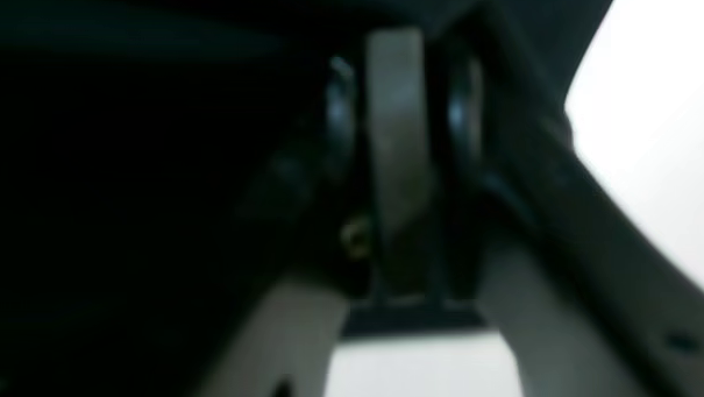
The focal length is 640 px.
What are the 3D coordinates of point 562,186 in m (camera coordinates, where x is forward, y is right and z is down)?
(0.078, 0.026, -0.001)

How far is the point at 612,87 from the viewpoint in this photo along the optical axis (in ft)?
0.627

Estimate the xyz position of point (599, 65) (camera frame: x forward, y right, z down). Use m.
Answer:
(0.189, 0.078, -0.041)

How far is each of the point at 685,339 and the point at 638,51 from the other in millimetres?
159

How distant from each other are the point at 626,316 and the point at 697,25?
173mm

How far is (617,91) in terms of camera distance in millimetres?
192

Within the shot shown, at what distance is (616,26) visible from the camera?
0.188m

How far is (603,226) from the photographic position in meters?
0.072

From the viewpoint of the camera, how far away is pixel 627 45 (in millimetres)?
190

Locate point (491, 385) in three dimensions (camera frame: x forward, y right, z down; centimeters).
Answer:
(19.9, 4.3, 5.6)

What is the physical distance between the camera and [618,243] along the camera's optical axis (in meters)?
0.069

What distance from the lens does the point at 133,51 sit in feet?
0.512

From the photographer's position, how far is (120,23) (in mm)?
154

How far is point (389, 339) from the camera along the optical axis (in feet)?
0.626
